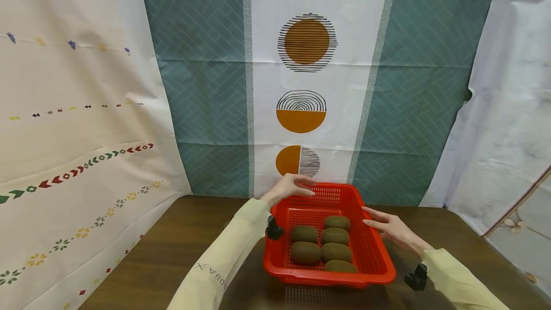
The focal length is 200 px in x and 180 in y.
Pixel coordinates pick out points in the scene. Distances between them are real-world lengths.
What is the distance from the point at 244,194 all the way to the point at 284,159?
9.02 inches

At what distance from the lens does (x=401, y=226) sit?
0.471 metres

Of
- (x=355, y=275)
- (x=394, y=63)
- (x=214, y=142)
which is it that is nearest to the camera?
(x=355, y=275)

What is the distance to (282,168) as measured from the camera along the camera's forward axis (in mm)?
711

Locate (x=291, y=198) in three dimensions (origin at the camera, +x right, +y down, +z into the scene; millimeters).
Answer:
(47, 165, 702)

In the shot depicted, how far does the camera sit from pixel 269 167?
0.720 metres

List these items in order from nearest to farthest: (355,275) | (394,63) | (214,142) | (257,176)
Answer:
(355,275) < (394,63) < (214,142) < (257,176)

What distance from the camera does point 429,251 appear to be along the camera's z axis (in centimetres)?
39.5

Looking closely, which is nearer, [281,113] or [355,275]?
[355,275]

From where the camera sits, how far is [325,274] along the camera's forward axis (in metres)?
0.389

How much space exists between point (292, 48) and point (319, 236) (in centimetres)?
59.1

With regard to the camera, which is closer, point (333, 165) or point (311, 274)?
point (311, 274)

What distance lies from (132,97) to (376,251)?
751 millimetres

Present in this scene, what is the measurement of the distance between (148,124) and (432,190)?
93.1cm

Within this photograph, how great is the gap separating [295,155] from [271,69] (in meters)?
0.298

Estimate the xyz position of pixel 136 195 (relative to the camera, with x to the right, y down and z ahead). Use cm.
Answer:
(-43.9, 13.7, 63.0)

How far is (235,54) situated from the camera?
539 mm

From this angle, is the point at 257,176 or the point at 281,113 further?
the point at 257,176

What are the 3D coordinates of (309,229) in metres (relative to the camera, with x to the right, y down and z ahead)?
(0.090, 0.235, 0.585)

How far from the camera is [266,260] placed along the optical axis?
42.5 cm

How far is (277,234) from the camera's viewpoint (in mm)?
423

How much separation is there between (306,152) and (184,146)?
40.7cm

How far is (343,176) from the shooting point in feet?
2.322
